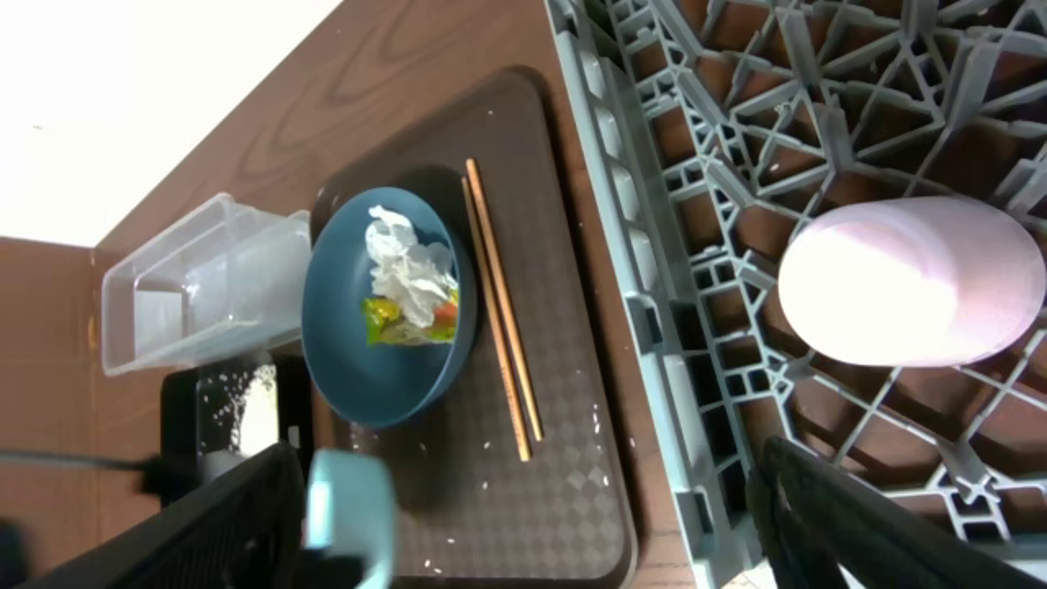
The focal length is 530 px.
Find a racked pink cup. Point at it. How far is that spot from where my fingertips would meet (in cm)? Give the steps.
Where the fingertips would meet: pixel (517, 486), depth ≈ 9.5 cm
Racked pink cup: pixel (913, 282), depth ≈ 16.9 cm
Forward = object depth − fingertip depth = 16.9 − 9.5 = 7.4 cm
Right of the fingertips ≈ 12.7 cm
Down from the fingertips ≈ -3.8 cm
Total distance = √(forward² + right² + down²) = √(7.4² + 12.7² + (-3.8)²) = 15.2 cm
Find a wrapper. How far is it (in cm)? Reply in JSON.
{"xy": [409, 314], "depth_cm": 42.8}
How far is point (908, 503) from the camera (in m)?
0.268
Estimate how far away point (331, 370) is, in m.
0.492
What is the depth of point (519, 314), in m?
0.418
